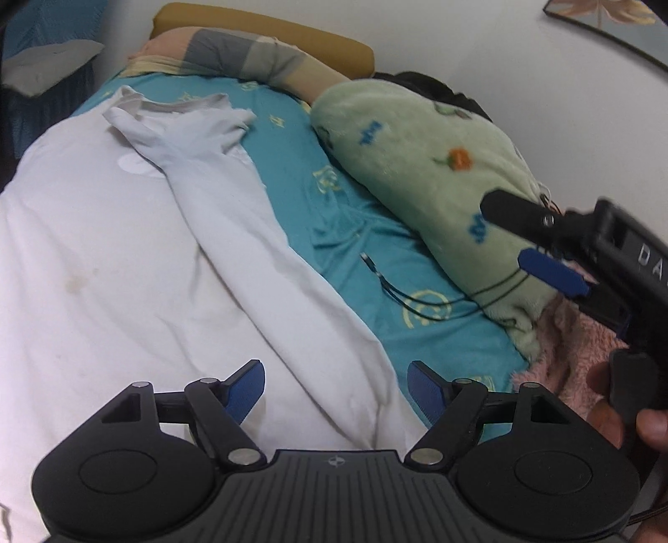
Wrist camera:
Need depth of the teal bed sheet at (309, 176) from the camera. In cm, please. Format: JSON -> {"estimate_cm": 47.7}
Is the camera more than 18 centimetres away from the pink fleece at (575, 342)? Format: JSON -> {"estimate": true}
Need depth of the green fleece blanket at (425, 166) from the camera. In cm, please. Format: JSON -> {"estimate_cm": 42.4}
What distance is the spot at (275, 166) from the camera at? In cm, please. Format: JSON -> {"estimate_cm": 45.4}
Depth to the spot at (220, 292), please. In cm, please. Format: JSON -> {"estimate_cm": 26.8}
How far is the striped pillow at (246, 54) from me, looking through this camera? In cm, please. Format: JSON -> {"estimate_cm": 60.4}
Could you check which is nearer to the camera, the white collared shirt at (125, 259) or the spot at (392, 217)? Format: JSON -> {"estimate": "white collared shirt at (125, 259)"}
